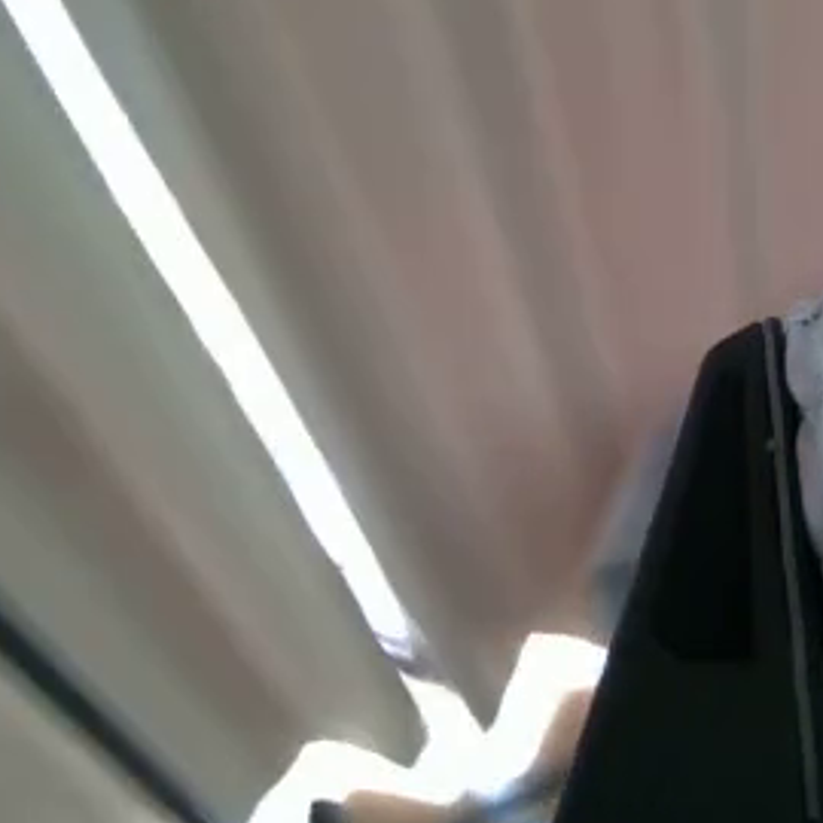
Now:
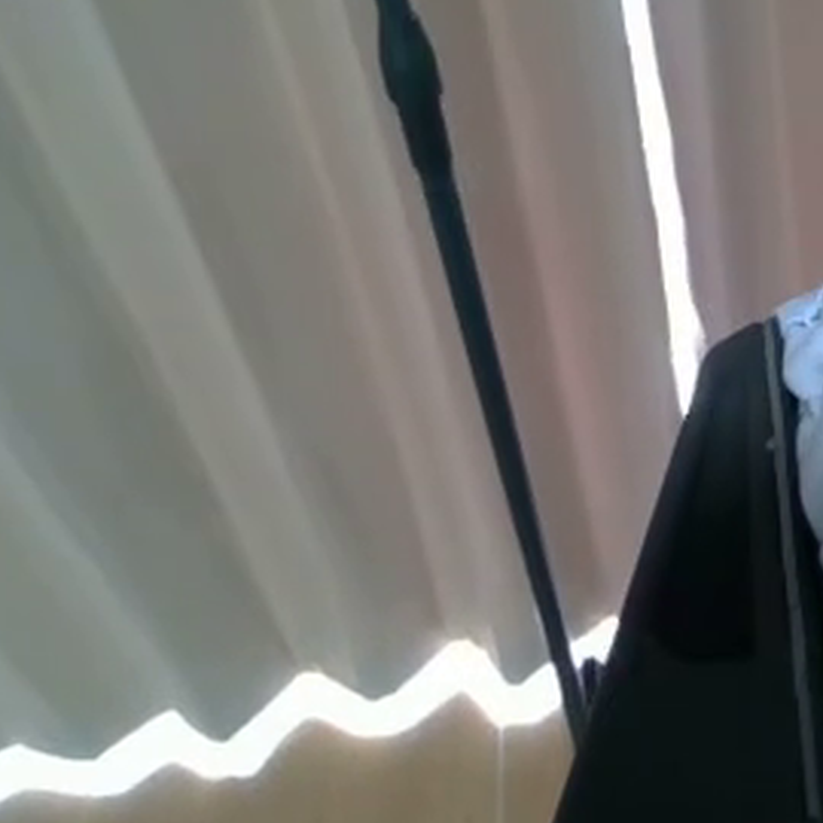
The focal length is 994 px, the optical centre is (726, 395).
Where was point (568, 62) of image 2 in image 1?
[41, 220]
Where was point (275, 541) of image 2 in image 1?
out of view
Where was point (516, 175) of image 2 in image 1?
[23, 347]
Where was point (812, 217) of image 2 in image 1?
[424, 315]
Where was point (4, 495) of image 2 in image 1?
out of view
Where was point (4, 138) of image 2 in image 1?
out of view
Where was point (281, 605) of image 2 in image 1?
out of view
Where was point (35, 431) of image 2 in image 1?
out of view
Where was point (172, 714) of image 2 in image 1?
out of view
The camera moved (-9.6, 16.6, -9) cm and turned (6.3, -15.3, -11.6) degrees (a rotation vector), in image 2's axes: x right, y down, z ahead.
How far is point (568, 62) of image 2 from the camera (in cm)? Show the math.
Match in image 1: (41, 220)
Lens distortion: small
Corrected for the turn = (41, 220) rotated by (-6.3, 15.3, 11.6) degrees = (415, 255)
Disparity in y = 255 − 62 = 193 px
Pixels from centre = 255 − 395 = -140 px
Depth = (focal length × move down − pixels from centre × move ahead) ÷ disparity = (994 × 16.6 − (-140) × (-9)) ÷ 193 = (16500.4 − 1260) ÷ 193 = 15240.4 ÷ 193 = 79.0 cm
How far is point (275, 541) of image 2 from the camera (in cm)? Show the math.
Match in image 1: out of view, so can't triangulate
Depth by eye ≈ 105.3 cm
